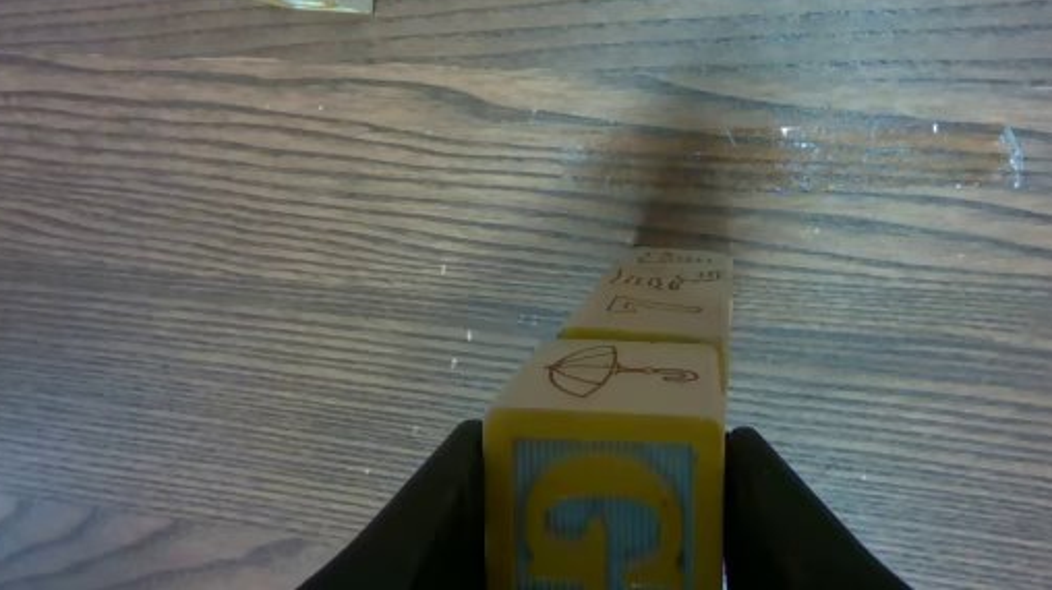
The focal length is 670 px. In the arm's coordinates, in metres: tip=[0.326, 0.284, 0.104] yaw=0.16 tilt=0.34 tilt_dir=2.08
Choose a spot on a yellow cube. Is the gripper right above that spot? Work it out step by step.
Yellow cube: pixel (603, 446)
Spot straight below the gripper: (626, 461)
Error right in the picture ≈ -0.002 m
Error up in the picture ≈ 0.008 m
Picture right, in the arm's axes = (cos(yaw), sin(yaw)) = (cos(0.16), sin(0.16)) = (0.987, 0.159)
Picture up, in the arm's axes = (-sin(yaw), cos(yaw)) = (-0.159, 0.987)
Move = error right × picture right + error up × picture up = -0.002 × (0.987, 0.159) + 0.008 × (-0.159, 0.987) = (-0.003, 0.008) m
Goal = tip + move = (0.326, 0.284) + (-0.003, 0.008) = (0.323, 0.292) m
Length of the move = √((-0.003)² + 0.008²) = 0.009 m
Lined up (within 0.02 m)? 0.009 < 0.02, so yes
